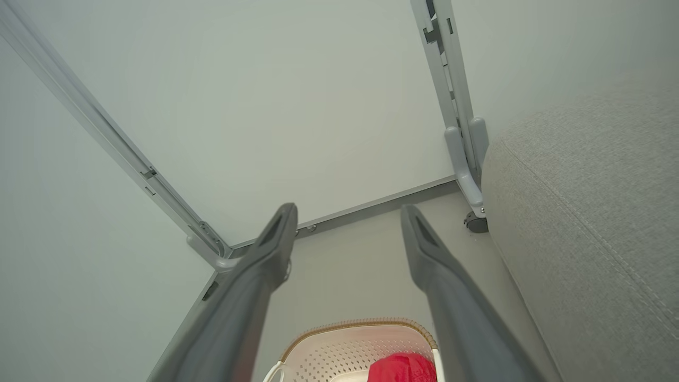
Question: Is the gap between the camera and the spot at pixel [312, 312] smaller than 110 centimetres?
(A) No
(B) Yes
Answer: (B) Yes

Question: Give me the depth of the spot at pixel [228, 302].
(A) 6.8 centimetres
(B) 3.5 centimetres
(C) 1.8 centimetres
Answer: (A) 6.8 centimetres

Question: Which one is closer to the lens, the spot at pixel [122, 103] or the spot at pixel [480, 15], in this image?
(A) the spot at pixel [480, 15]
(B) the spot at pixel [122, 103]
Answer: (A) the spot at pixel [480, 15]

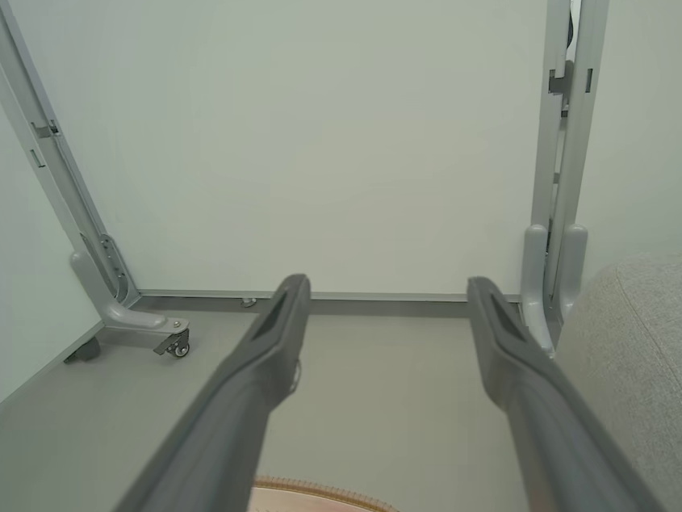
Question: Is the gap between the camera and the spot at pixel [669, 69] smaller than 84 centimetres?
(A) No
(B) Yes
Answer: (B) Yes

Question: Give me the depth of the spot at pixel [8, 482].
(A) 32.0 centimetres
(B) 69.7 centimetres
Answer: (B) 69.7 centimetres

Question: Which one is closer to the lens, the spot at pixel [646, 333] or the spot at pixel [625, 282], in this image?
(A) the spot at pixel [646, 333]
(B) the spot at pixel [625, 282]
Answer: (A) the spot at pixel [646, 333]

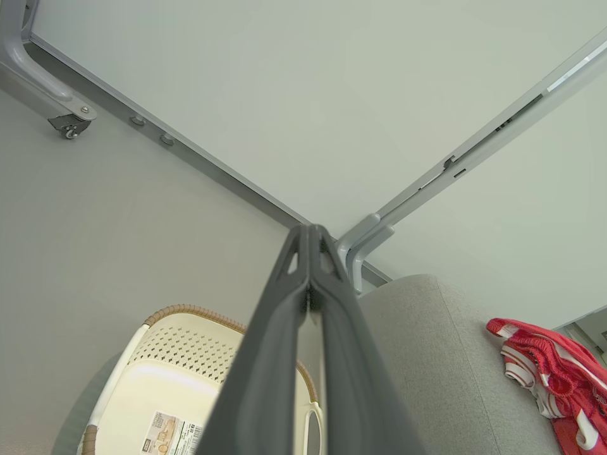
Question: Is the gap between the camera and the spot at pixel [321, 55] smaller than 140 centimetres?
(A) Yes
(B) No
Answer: (A) Yes

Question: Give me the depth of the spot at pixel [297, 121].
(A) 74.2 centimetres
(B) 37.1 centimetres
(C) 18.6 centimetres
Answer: (A) 74.2 centimetres

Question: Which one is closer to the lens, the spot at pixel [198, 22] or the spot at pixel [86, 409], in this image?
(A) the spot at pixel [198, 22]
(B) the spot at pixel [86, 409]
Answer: (B) the spot at pixel [86, 409]

